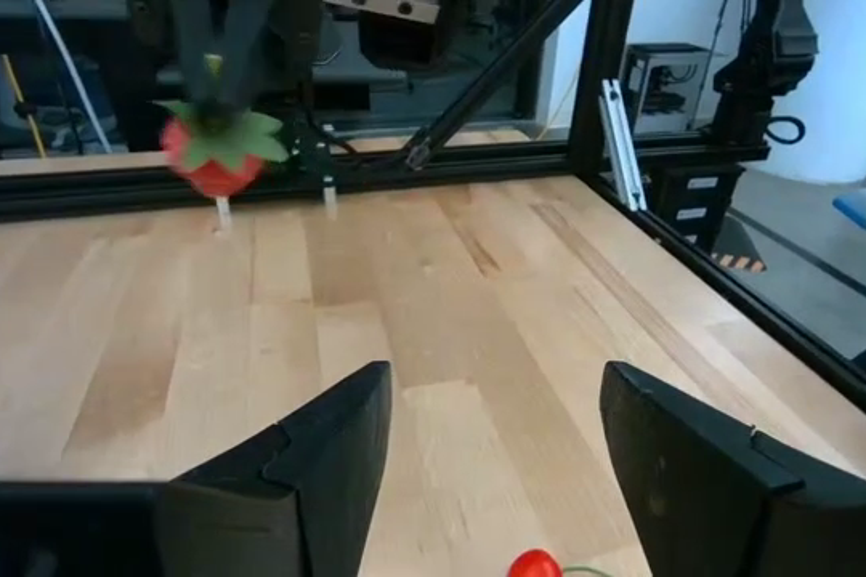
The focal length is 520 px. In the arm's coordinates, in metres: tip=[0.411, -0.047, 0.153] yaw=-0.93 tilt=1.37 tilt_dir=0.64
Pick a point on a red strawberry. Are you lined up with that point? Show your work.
Red strawberry: at (222, 145)
Where the gripper would land if lowered straight down: below the picture
Error right in the picture ≈ -0.088 m
Error up in the picture ≈ 0.091 m
Picture right, in the arm's axes = (cos(yaw), sin(yaw)) = (cos(-0.93), sin(-0.93)) = (0.598, -0.802)
Picture up, in the arm's axes = (-sin(yaw), cos(yaw)) = (0.802, 0.598)
Move = error right * picture right + error up * picture up = -0.088 * (0.598, -0.802) + 0.091 * (0.802, 0.598) = (0.020, 0.125) m
Goal = tip + move = (0.411, -0.047) + (0.020, 0.125) = (0.431, 0.078) m
Length of the move = sqrt(0.020^2 + 0.125^2) = 0.127 m
Lined up (within 0.02 m)? 0.127 >= 0.02, so no
